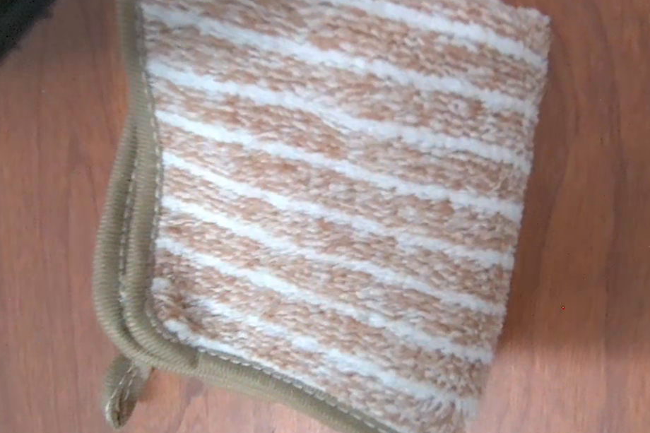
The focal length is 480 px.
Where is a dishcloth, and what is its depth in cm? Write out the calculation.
Pixel: (310, 226)
Opposite edges: (112, 172), (519, 227)
Size in pixels = √((519 - 112)² + (227 - 172)²) = 411 px
Actual size ≈ 14.3 cm
Distance from the camera = focal length · actual size / size in pixels = 480 · 14.3 / 411 = 16.7 cm
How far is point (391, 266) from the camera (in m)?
0.152
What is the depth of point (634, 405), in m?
0.149
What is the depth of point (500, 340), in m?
0.155
